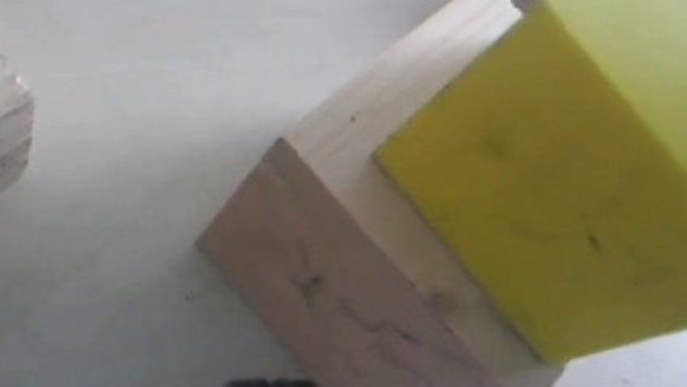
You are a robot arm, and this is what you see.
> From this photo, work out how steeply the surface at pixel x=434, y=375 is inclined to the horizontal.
Around 90°
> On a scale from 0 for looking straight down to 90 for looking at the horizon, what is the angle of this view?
Around 32°
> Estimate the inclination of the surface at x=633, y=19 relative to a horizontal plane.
Around 1°
